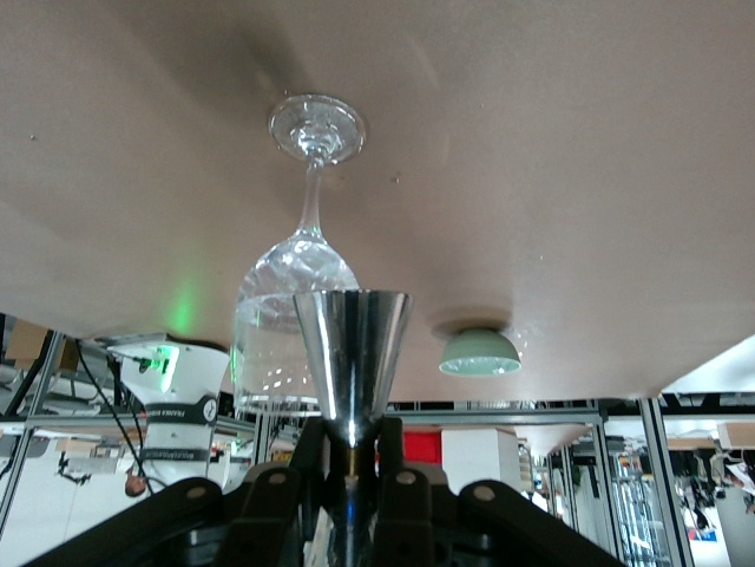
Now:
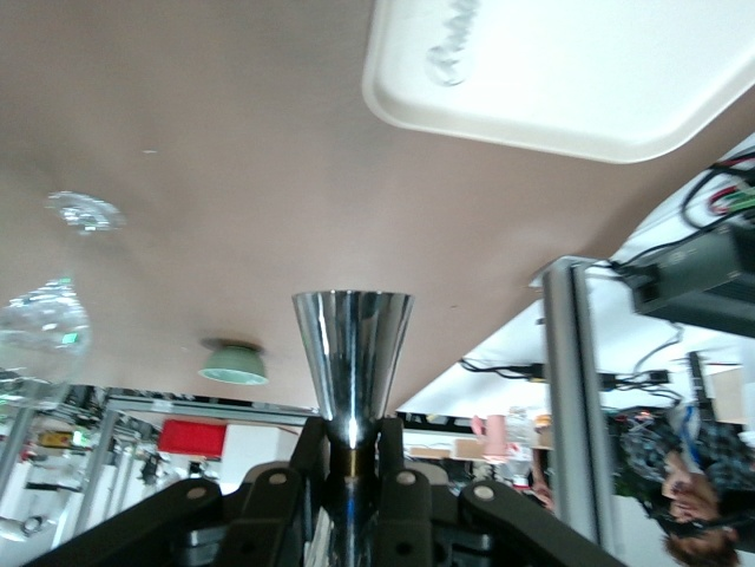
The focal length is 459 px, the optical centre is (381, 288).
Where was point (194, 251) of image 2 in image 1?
[456, 168]
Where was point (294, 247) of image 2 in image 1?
[629, 107]
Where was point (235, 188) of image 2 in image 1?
out of view
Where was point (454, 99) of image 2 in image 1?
out of view
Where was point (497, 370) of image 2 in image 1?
out of view
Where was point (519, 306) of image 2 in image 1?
out of view
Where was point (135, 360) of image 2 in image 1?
hidden
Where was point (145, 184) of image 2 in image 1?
[406, 30]
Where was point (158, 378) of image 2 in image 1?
hidden
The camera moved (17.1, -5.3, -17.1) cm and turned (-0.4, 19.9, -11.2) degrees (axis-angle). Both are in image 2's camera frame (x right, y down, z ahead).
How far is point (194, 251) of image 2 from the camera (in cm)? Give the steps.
In image 1: (456, 168)
Lens distortion: small
Corrected for the turn = (456, 168) rotated by (0.4, -19.9, 11.2) degrees = (318, 166)
Shift in x = 318 - 194 = 124 px
Pixels from centre = 318 - 381 = -63 px
Depth = (focal length · move right - pixels from centre · move ahead) / shift = (459 · 17.1 - (-63) · (-17.1)) / 124 = (7848.9 - 1077.3) / 124 = 6771.6 / 124 = 54.6 cm
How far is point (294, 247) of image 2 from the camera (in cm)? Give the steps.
In image 1: (629, 107)
Lens distortion: small
Corrected for the turn = (629, 107) rotated by (0.4, -19.9, 11.2) degrees = (477, 156)
Shift in x = 477 - 294 = 183 px
Pixels from centre = 477 - 381 = 96 px
Depth = (focal length · move right - pixels from centre · move ahead) / shift = (459 · 17.1 - 96 · (-17.1)) / 183 = (7848.9 - (-1641.6)) / 183 = 9490.5 / 183 = 51.9 cm
